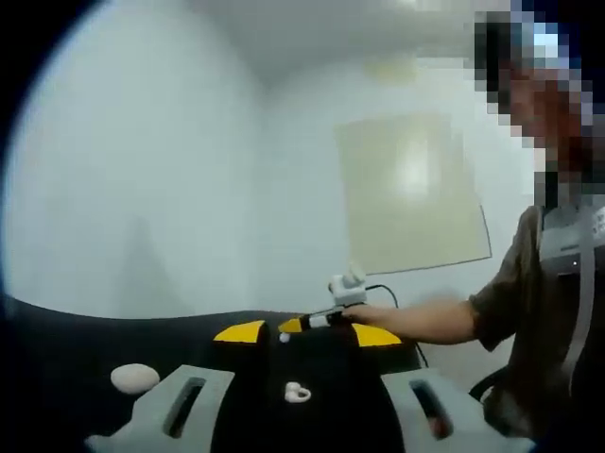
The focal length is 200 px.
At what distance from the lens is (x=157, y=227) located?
0.546 meters

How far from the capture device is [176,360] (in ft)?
0.699

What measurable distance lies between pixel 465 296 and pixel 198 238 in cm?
109.4

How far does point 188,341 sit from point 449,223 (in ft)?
3.056

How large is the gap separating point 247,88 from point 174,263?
1228 millimetres

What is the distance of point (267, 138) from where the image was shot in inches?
46.61

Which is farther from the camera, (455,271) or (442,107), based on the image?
(442,107)

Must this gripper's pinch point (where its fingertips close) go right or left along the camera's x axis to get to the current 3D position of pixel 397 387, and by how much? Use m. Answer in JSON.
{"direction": "right", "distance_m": 0.032}

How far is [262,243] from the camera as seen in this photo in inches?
40.46

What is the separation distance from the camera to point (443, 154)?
0.720m

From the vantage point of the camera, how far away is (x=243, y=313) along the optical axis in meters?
0.755

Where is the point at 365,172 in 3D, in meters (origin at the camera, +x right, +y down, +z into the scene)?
(0.258, -0.280, 0.871)

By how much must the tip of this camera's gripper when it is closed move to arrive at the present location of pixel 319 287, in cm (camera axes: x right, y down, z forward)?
(4.9, 18.7, 73.0)

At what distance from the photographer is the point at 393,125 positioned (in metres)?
0.850

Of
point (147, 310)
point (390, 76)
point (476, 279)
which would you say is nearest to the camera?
point (147, 310)

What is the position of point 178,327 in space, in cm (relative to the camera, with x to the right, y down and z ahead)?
(-35.8, 25.7, 41.6)

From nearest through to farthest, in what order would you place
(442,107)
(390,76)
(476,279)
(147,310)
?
(147,310) → (476,279) → (442,107) → (390,76)

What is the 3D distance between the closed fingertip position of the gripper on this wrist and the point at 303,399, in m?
0.125

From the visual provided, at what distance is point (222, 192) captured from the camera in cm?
88.0

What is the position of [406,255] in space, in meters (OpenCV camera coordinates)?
(0.387, 0.089, 0.727)

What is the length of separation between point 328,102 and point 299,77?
0.480 metres

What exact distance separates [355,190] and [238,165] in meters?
0.634

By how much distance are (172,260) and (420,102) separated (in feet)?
4.549

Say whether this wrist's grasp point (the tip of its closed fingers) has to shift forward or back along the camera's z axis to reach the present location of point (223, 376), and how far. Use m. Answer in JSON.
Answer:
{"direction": "back", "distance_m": 0.073}

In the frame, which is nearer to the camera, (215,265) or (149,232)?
(149,232)

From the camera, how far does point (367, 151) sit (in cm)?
88.5

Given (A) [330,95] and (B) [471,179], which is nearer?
(B) [471,179]
